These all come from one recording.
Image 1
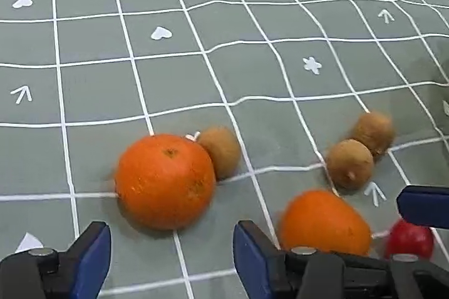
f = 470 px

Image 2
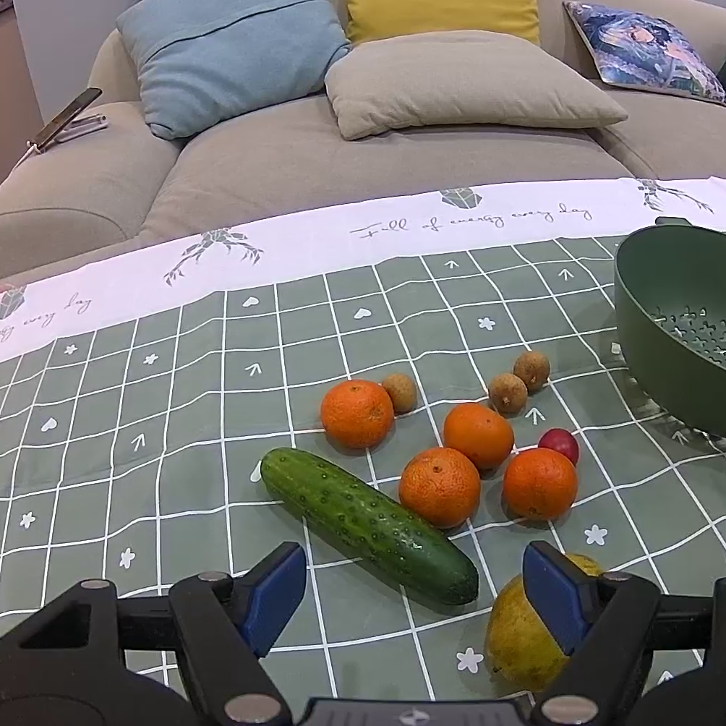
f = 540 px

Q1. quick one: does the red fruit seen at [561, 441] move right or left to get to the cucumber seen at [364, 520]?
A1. left

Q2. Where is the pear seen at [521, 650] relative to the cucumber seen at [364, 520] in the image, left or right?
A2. right

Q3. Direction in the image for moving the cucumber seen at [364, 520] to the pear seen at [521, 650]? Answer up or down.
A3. down

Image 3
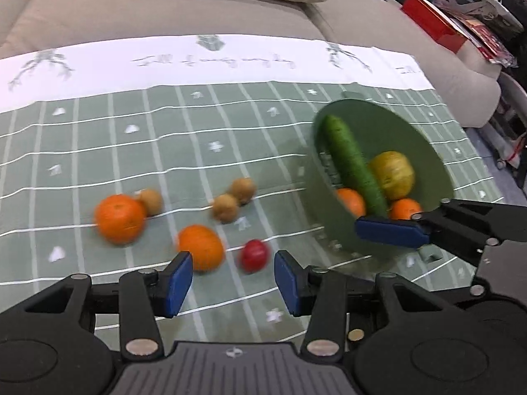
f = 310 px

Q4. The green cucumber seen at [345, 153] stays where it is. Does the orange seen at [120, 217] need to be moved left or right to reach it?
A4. right

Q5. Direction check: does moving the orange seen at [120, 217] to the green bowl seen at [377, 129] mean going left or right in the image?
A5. right

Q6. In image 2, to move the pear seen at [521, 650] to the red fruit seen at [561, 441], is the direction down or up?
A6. up

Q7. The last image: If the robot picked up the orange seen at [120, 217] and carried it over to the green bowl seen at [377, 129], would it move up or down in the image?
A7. up

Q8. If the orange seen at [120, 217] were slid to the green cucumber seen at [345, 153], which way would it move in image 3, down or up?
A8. up

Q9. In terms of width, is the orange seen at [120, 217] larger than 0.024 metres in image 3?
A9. yes

